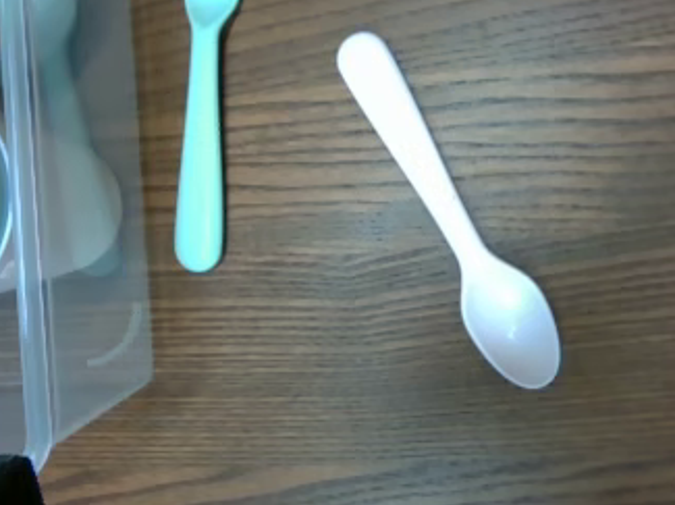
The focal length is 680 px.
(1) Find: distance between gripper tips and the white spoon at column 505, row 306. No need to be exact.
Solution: 18 cm
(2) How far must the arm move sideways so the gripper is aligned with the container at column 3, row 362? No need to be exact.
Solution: Left 17 cm
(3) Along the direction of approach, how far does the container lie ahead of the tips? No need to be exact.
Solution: 20 cm
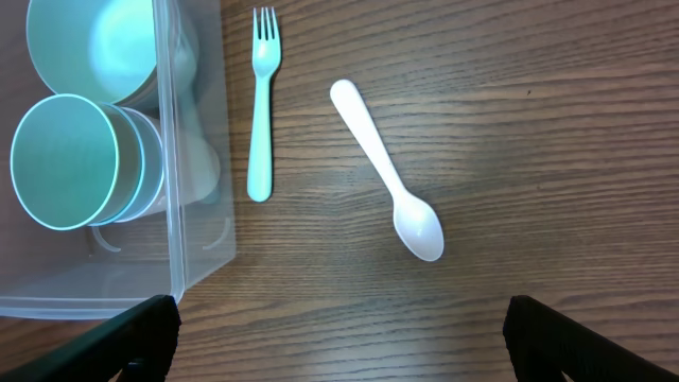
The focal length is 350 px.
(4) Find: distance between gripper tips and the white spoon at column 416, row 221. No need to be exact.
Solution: 18 cm
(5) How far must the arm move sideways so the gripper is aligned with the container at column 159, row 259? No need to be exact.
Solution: Left 17 cm
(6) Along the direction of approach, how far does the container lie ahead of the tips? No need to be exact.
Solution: 19 cm
